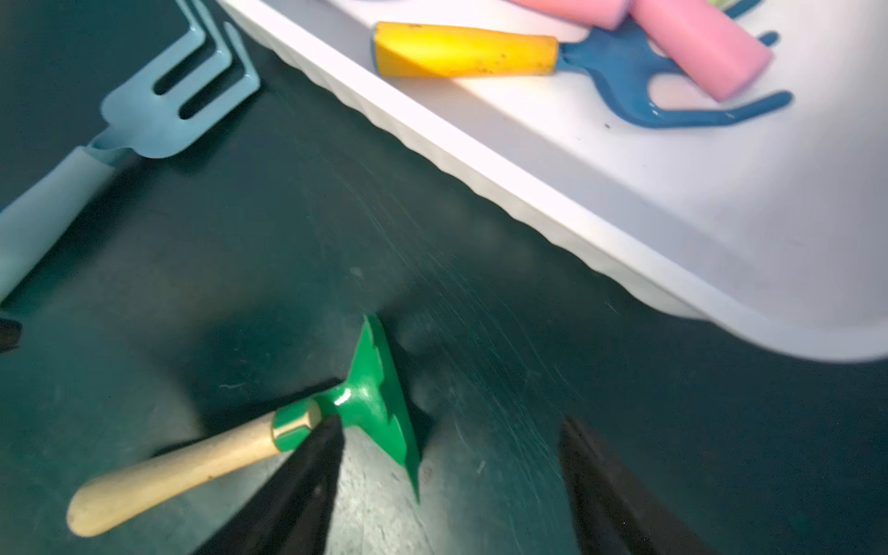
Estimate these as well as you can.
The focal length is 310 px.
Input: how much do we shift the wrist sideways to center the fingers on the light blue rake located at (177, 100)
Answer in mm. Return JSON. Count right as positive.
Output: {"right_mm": -168}
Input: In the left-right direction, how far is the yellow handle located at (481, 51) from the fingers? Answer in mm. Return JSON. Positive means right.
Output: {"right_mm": 20}
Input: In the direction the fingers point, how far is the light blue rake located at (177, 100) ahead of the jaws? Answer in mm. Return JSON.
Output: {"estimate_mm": 154}
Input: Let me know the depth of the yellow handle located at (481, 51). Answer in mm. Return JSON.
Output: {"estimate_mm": 172}
